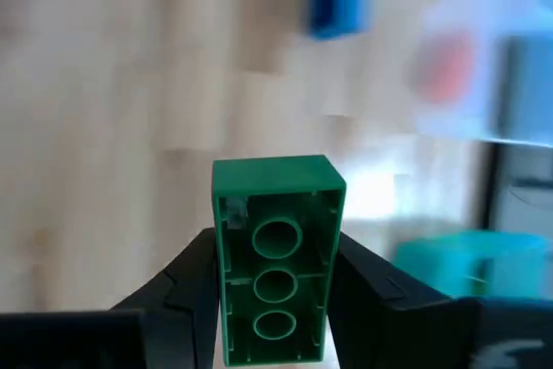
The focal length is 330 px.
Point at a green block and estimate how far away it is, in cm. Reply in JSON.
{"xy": [278, 194], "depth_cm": 8.1}
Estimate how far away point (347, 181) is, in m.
0.265
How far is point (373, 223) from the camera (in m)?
0.291
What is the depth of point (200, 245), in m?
0.092
